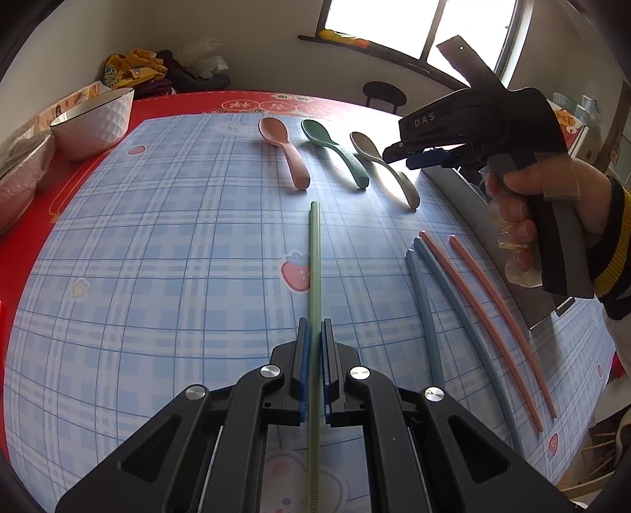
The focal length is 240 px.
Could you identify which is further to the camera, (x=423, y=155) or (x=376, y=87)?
(x=376, y=87)

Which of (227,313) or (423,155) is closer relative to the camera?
(227,313)

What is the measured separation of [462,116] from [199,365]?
21.6cm

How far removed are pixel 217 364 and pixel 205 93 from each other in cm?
58.1

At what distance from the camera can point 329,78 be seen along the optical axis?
1.00 metres

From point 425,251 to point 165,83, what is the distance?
0.85 m

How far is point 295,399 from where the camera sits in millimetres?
70

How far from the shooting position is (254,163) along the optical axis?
0.774ft

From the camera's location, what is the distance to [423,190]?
27.6cm

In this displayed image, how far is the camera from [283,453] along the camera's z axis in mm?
88

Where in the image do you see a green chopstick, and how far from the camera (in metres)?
[314, 268], 0.157 metres

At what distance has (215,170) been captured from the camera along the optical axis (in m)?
0.21

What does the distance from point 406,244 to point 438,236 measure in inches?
1.96

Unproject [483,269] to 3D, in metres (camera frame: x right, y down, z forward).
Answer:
(0.173, 0.007, 0.204)

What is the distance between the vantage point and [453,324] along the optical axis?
154mm

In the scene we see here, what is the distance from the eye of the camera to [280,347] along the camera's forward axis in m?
0.10

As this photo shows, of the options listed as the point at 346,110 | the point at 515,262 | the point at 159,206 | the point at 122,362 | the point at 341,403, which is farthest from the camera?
the point at 346,110

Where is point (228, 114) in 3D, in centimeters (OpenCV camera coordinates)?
(-14.2, -24.6, 33.1)
